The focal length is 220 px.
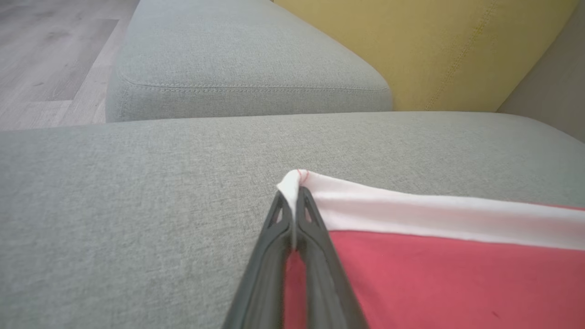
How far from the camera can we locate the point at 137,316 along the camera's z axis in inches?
3.27

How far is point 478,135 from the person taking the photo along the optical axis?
0.906 ft

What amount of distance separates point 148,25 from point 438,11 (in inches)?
22.95

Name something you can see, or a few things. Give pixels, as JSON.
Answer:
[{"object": "white band", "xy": [411, 214]}]

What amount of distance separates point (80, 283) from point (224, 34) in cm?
46.0

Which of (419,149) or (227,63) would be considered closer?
(419,149)

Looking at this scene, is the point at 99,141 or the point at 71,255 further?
the point at 99,141

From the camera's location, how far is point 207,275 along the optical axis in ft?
0.33

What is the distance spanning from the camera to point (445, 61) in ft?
1.46

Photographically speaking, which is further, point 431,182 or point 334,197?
point 431,182

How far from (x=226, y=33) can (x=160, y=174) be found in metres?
0.40

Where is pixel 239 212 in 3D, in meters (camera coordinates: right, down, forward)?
(-0.030, 0.022, 0.127)

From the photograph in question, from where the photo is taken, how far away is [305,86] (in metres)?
0.40

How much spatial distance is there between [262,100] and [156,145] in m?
0.23

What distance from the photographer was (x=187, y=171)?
0.480 ft

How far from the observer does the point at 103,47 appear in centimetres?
115.3

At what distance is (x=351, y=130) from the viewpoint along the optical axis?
0.23 m

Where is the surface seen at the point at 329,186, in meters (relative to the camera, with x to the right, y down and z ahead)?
(0.020, 0.006, 0.119)
